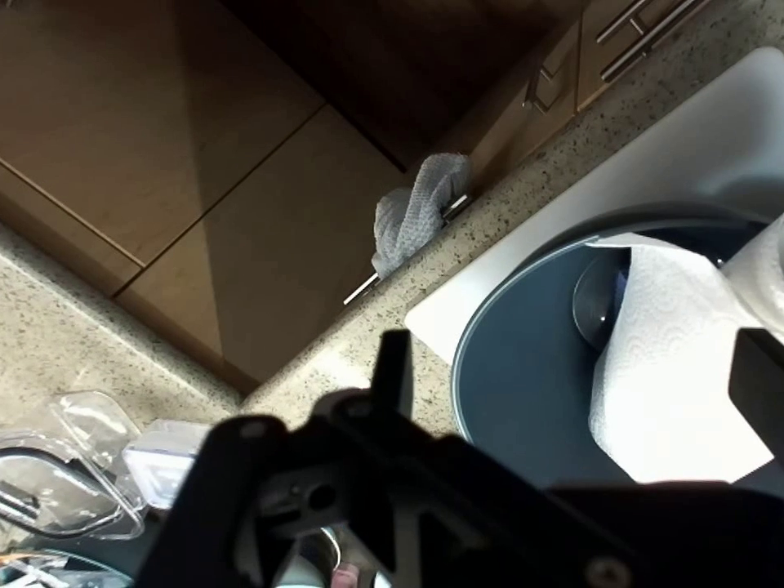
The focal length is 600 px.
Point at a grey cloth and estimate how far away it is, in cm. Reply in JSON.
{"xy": [407, 217], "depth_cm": 60.3}
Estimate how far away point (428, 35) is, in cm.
121.4
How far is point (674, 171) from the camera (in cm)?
43.2
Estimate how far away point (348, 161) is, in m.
1.179
